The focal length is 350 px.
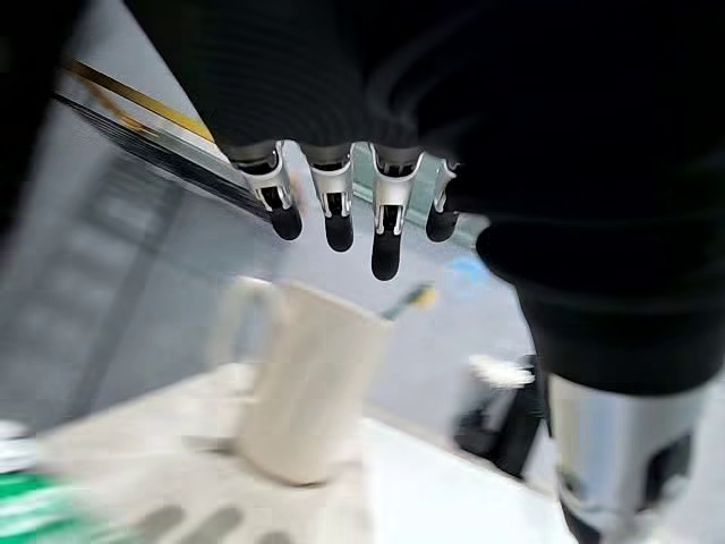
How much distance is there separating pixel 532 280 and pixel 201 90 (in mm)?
73

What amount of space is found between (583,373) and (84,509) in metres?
0.178

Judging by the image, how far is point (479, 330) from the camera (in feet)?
1.910

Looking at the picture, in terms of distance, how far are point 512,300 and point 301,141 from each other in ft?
1.904

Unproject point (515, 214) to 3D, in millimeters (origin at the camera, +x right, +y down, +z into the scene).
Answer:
(26, -14, 61)

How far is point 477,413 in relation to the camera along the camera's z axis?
540 mm

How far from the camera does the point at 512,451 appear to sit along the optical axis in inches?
19.00

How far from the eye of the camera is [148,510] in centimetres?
14.4

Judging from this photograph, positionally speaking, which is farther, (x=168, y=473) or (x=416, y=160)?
(x=168, y=473)

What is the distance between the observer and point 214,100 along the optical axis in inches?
2.75

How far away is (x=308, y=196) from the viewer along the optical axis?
22.58 inches

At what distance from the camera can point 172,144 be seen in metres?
0.449

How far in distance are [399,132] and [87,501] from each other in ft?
0.557

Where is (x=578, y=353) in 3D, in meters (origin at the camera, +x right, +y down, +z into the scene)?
(0.040, 0.011, 0.068)

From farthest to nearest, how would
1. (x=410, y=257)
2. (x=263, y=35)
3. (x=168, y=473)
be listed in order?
1. (x=410, y=257)
2. (x=168, y=473)
3. (x=263, y=35)

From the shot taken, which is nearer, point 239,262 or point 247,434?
point 247,434

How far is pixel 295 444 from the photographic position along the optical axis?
217 millimetres

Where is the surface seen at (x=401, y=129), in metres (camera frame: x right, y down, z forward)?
(0.006, -0.033, 0.070)

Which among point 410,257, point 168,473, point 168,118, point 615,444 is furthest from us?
point 410,257

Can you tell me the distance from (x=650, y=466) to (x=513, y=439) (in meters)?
0.456

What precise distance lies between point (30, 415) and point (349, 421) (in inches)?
20.69

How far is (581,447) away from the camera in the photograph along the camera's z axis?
8.6 centimetres

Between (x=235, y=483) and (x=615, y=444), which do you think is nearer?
(x=615, y=444)
